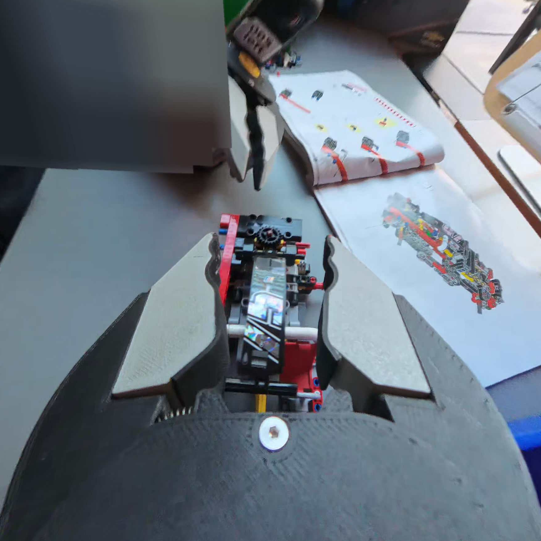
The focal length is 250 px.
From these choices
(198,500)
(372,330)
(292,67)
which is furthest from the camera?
(292,67)

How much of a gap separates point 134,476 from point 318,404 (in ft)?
0.451

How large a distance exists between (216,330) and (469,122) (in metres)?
0.551

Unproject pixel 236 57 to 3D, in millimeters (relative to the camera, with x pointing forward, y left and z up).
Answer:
(232, 33, 203)

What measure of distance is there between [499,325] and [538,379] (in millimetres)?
49

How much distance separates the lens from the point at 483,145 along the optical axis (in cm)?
38.2

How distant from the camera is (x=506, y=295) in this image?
253 millimetres

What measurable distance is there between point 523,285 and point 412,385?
0.301 meters

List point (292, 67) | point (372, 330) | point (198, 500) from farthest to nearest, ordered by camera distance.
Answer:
point (292, 67), point (372, 330), point (198, 500)

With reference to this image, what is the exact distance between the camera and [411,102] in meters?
0.428

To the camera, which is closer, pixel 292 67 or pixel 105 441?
pixel 105 441

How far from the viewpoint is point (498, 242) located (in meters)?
0.285

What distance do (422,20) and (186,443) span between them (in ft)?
2.646

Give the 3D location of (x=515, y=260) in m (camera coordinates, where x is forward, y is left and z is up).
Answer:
(0.275, -0.270, 0.012)

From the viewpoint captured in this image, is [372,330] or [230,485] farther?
[372,330]

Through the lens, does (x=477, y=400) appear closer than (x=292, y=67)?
Yes

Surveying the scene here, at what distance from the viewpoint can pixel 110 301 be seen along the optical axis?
22.4 cm

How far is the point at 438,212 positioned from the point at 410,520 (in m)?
0.334

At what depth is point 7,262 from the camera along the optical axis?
0.235 metres

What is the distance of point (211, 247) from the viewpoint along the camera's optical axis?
0.121m

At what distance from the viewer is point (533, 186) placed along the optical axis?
33.7cm

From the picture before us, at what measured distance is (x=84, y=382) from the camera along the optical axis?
0.064 meters

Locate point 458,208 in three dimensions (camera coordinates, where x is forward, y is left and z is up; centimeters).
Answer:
(30.5, -23.2, 7.7)
